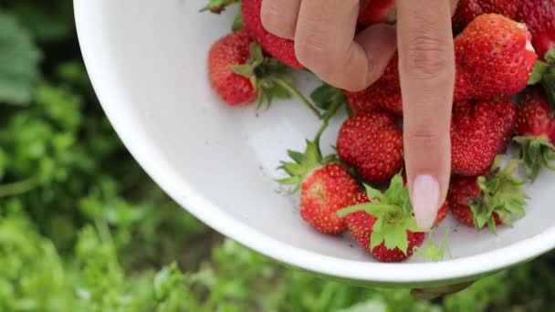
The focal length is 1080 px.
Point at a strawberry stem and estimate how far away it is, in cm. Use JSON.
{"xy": [296, 94], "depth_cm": 35.5}
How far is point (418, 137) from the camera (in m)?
0.281
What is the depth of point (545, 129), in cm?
33.0
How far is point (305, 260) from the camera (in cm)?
28.7
